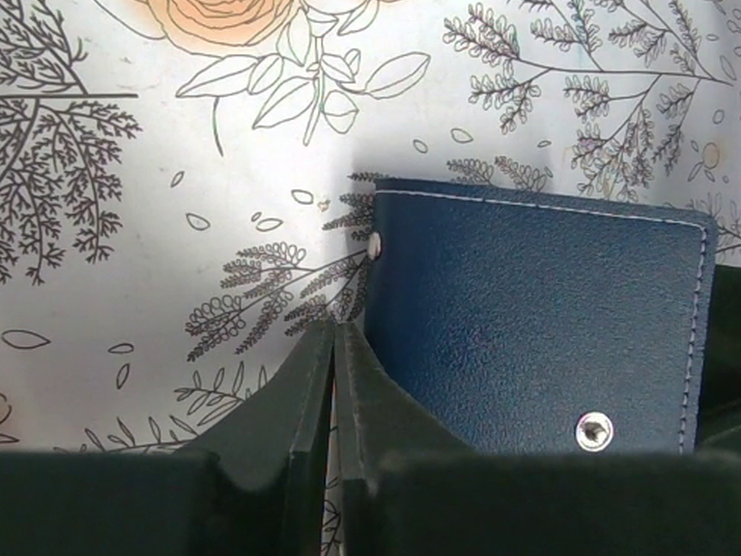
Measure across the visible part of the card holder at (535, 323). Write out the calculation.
Real span ~ 7.7 cm
Edge pixels: (367, 306), (703, 343)
Apparent span = sqrt((703 - 367)**2 + (343 - 306)**2) = 338 px
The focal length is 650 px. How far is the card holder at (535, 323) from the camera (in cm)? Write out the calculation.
Distance = focal length * real span / apparent span = 650 * 7.7 / 338 = 14.8 cm
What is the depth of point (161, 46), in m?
0.13
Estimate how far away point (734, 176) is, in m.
0.23
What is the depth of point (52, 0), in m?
0.12
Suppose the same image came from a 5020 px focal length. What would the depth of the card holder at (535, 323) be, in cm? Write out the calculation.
Distance = focal length * real span / apparent span = 5020 * 7.7 / 338 = 114.4 cm
